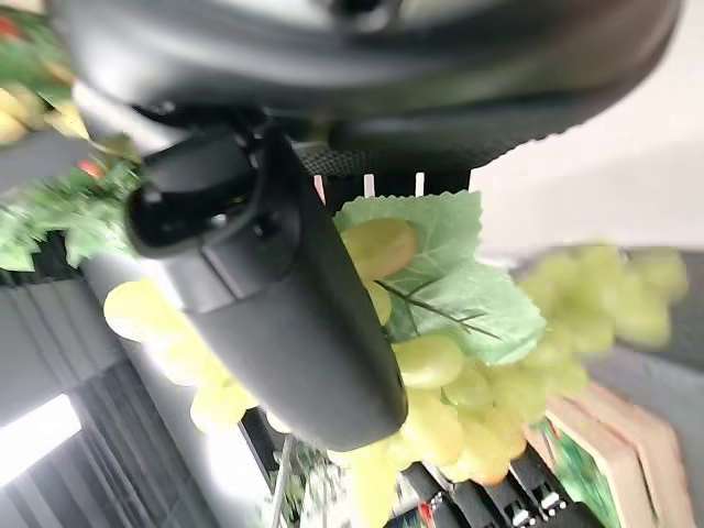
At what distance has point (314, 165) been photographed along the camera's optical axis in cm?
8.4

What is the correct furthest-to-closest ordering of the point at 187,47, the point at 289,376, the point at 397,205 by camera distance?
the point at 397,205 → the point at 289,376 → the point at 187,47

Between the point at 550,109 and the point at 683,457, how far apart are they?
826mm

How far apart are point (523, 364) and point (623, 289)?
0.056 m

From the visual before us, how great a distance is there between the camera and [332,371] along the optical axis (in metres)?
0.071

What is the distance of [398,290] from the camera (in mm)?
113

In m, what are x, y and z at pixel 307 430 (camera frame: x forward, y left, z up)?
(0.080, 0.010, -0.038)

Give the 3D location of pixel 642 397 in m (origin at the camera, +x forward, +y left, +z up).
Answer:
(0.609, -0.540, -0.226)

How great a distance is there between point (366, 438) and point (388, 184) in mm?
74

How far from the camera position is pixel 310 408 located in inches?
2.92

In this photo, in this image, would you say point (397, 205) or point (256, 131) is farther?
point (397, 205)

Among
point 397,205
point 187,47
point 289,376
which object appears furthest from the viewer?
point 397,205

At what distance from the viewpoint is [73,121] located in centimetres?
20.3

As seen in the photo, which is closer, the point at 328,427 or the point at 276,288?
the point at 276,288

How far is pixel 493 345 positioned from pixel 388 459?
54mm

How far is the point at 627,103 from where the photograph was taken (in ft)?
2.571

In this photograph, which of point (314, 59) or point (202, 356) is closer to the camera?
point (314, 59)

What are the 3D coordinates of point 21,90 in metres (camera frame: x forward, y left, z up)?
(0.203, 0.203, 0.114)

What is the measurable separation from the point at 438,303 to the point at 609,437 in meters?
0.697

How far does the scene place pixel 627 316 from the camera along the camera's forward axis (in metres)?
0.139

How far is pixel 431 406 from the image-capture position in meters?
0.110

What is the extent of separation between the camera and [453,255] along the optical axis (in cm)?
10.6

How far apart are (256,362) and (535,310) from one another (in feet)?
0.299
